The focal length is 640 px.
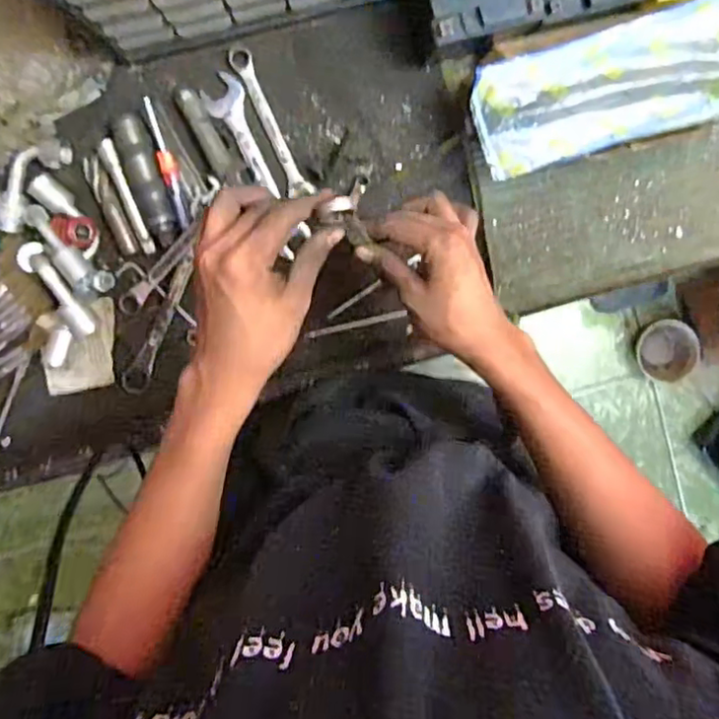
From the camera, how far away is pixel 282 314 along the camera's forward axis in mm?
437

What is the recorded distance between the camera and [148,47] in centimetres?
60.1

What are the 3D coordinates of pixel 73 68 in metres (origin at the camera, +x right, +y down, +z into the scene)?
(-0.286, -0.291, 0.621)

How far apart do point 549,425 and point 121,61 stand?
0.536 meters

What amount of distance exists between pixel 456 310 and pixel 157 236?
34.8cm

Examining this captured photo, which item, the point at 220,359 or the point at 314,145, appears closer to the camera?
the point at 220,359

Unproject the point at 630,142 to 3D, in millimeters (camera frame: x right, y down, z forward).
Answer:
(275, -219, 606)

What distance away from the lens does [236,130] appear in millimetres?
646

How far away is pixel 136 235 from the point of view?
658mm

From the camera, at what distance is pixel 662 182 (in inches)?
26.52

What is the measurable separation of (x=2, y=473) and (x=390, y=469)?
47.2 centimetres

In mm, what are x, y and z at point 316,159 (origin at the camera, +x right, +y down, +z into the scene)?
(-46, -212, 655)

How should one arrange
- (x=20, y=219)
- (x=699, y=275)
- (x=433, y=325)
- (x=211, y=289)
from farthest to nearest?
(x=699, y=275)
(x=20, y=219)
(x=433, y=325)
(x=211, y=289)

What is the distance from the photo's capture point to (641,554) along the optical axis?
0.440m

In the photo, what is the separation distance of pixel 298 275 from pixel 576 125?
0.344 m

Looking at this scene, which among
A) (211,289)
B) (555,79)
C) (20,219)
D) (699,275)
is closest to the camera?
(211,289)

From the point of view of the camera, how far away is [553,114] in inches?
23.09

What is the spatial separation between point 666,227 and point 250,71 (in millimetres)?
485

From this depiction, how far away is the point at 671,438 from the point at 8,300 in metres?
1.364

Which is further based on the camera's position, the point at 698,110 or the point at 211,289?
the point at 698,110

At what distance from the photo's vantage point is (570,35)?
22.72 inches

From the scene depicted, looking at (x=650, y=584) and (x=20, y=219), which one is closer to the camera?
(x=650, y=584)

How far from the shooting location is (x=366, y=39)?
0.626 metres
